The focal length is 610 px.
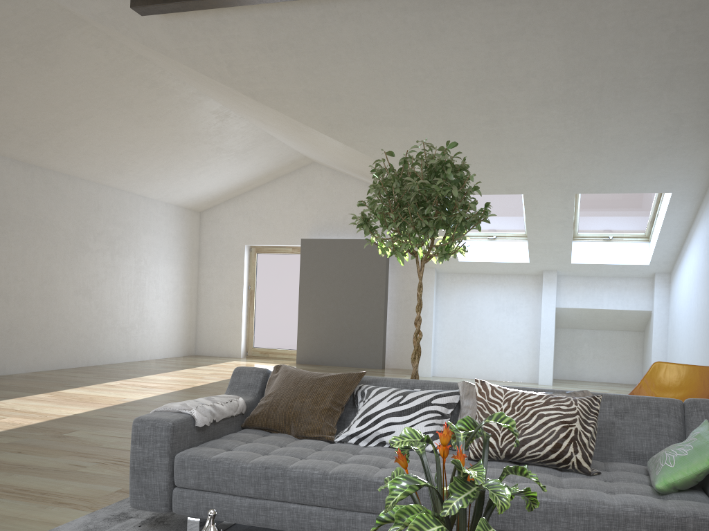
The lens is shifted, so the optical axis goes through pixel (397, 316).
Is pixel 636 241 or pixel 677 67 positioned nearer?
pixel 677 67

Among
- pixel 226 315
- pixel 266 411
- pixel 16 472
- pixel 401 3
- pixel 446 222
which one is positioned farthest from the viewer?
pixel 226 315

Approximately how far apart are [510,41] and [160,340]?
8.14m

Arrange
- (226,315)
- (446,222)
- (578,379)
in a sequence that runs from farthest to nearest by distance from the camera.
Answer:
(226,315), (578,379), (446,222)

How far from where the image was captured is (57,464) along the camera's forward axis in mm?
3806

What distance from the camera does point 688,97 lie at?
553 cm

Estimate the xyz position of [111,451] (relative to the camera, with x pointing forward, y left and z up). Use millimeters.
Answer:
(4168, 1939, -920)

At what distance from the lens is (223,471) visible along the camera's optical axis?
250cm

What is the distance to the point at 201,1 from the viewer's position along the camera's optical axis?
16.3 ft

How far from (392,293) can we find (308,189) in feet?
8.22

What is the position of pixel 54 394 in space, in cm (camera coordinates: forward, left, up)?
(649, 362, -83)

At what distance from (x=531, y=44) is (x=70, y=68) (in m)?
4.77

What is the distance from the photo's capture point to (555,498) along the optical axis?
2.16 meters

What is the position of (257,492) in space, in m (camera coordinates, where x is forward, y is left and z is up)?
(2.46, 0.56, -0.71)

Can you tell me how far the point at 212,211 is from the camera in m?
11.8

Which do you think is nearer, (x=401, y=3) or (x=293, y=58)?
(x=401, y=3)

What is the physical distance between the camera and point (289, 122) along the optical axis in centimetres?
698

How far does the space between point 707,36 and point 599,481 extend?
417cm

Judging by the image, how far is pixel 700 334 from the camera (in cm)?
682

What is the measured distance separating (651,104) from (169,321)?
341 inches

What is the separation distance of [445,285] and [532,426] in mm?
7268

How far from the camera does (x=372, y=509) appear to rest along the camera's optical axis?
92.1 inches

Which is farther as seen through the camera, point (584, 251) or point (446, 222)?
point (584, 251)
